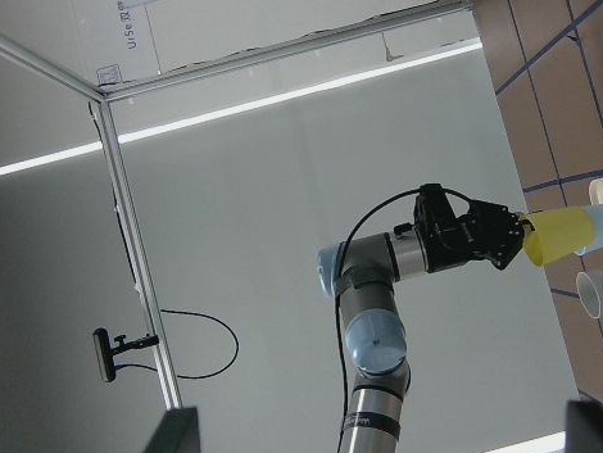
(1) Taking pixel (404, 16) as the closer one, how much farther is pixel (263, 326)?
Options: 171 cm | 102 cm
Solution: 102 cm
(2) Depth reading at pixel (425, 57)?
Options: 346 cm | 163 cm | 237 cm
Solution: 237 cm
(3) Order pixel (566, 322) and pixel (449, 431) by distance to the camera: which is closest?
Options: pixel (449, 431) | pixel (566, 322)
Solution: pixel (566, 322)
